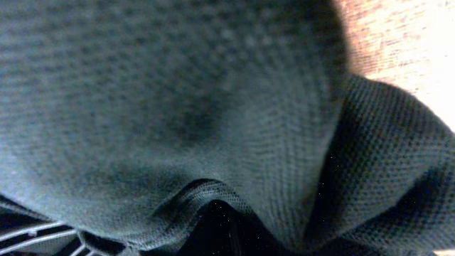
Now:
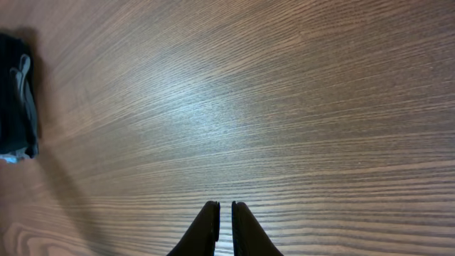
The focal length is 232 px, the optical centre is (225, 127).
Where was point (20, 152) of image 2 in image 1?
out of view
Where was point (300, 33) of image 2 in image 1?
out of view
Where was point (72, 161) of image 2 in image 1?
out of view
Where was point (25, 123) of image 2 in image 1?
out of view
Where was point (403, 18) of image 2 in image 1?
out of view
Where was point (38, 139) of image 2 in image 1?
out of view
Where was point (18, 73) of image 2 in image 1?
out of view
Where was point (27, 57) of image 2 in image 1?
out of view
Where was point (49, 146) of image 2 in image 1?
out of view
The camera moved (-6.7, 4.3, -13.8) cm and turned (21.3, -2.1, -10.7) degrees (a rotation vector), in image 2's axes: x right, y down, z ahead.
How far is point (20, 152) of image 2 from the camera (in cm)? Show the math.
Same point in image 1: out of view, so can't triangulate
Depth by eye ≈ 51.6 cm
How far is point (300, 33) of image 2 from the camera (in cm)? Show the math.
Same point in image 1: out of view, so can't triangulate
Depth by eye ≈ 21.6 cm
